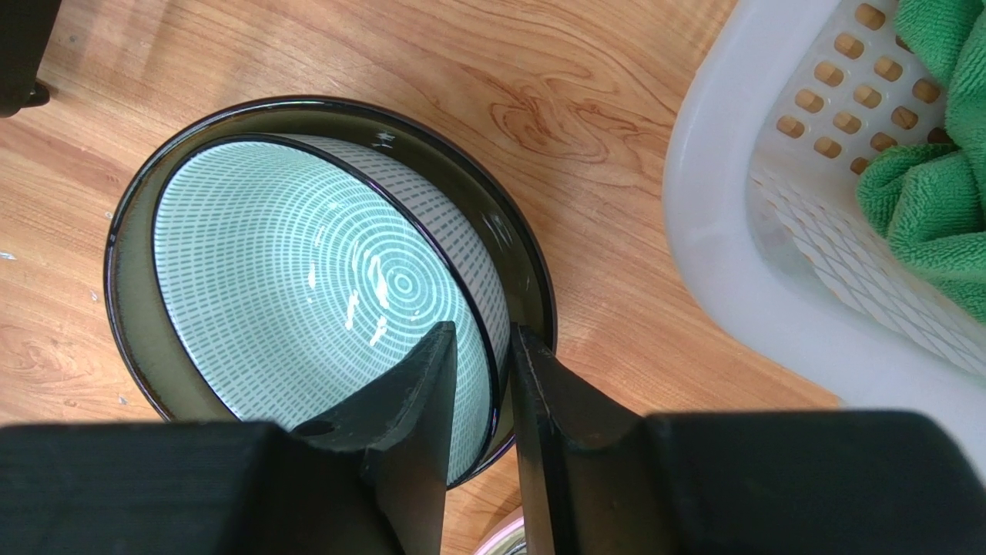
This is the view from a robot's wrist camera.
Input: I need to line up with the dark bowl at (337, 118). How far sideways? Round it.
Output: Relative to the jaws, the side-to-side position of the dark bowl at (337, 118) is 4 cm to the left.
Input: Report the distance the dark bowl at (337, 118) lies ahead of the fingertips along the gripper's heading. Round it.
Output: Moving straight along its axis, the tool tip reaches the level of the dark bowl at (337, 118) after 3 cm.
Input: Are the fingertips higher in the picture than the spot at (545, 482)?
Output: Yes.
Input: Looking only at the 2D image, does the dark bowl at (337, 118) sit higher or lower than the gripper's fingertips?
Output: The dark bowl at (337, 118) is higher in the 2D image.
